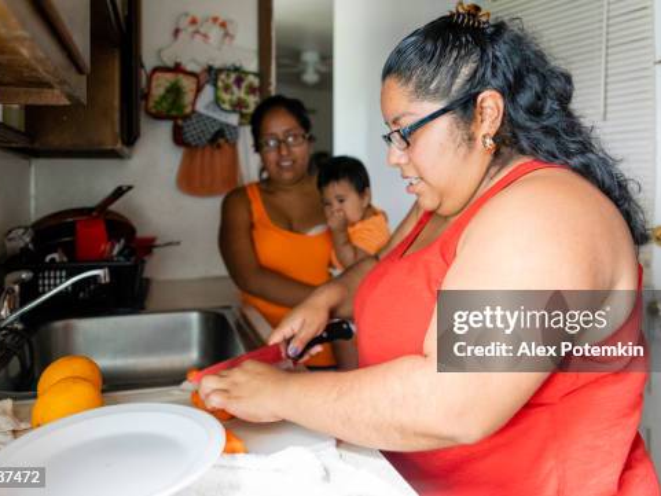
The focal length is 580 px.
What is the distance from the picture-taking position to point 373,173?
2737 millimetres

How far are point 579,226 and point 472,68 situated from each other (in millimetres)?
299

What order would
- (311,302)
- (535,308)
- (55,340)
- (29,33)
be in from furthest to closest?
(55,340) > (311,302) > (535,308) > (29,33)

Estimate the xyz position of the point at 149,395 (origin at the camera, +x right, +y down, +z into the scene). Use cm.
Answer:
(-32, 26, 105)

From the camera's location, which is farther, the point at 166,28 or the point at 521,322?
the point at 166,28

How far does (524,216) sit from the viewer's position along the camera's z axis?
702mm

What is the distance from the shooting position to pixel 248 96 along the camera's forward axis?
2.64 m

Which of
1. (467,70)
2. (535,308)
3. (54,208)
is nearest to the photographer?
(535,308)

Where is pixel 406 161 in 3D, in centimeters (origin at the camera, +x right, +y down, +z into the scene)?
(12, -14, 95)

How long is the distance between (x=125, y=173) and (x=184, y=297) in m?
0.73

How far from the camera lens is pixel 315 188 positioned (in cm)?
216

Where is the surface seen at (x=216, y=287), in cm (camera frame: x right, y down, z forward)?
(-47, 17, 247)

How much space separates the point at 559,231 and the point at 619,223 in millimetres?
139

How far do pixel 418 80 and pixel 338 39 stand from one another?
81.0 inches

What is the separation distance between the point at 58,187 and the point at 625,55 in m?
2.24

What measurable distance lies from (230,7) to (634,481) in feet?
8.10

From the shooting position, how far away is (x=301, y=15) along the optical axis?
4185 millimetres

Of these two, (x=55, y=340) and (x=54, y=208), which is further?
(x=54, y=208)

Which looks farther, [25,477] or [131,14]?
[131,14]

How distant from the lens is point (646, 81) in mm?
1842

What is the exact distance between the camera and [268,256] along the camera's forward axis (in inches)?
80.1

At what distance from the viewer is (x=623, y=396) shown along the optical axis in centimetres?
83

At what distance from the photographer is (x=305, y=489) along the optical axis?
699 millimetres
